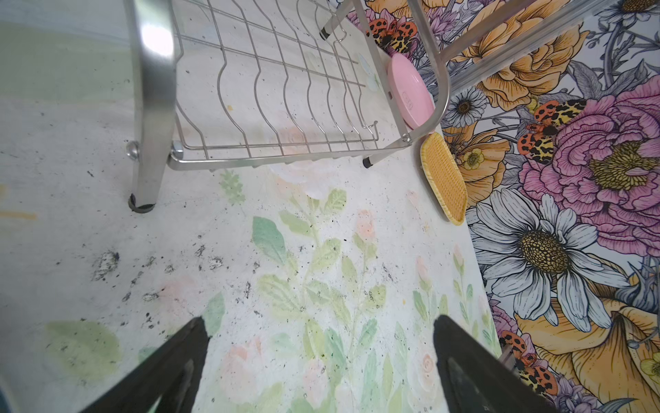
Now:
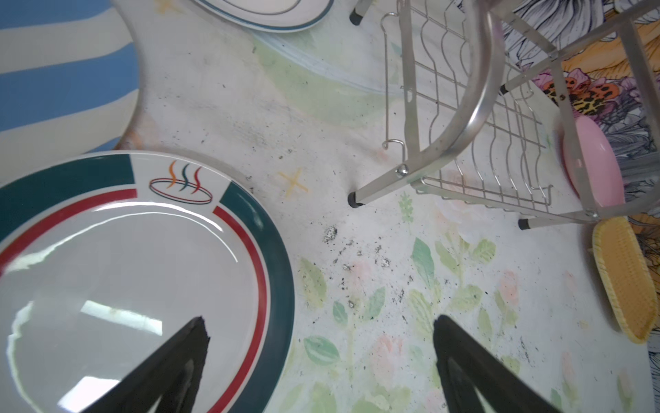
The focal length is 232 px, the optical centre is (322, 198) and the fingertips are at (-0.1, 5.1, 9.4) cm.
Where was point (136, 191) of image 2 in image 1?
out of view
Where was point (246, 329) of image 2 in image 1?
out of view
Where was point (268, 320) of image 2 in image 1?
out of view
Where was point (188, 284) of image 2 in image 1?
out of view
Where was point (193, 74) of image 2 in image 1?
out of view
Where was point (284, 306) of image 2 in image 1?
out of view
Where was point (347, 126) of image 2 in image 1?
[99, 100]
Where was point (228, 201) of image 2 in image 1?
out of view
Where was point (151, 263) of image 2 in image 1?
out of view
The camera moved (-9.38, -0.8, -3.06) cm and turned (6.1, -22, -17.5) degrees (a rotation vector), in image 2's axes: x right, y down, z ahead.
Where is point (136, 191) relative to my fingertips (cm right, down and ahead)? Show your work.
Same point in image 1: out of view, so can't triangulate
Estimated depth ≈ 16.0 cm
Right of the camera = (x - centre x) × depth / focal length = (136 - 322) × 16.0 / 232 = -12.8 cm
Down from the camera = (y - centre y) × depth / focal length = (191 - 198) × 16.0 / 232 = -0.5 cm
From the fingertips = (right, down, depth) - fingertips = (-12.8, -0.5, 16.0) - (-0.1, 5.1, 9.4) = (-12.7, -5.6, 6.6) cm
Between the fingers? no
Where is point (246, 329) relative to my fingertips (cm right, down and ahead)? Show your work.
Same point in image 1: out of view, so can't triangulate
Estimated depth ≈ 18.1 cm
Right of the camera ≈ -5.9 cm
Down from the camera ≈ 9.6 cm
From the fingertips = (right, down, depth) - fingertips = (-5.9, 9.6, 18.1) - (-0.1, 5.1, 9.4) = (-5.8, 4.5, 8.7) cm
Between the fingers? no
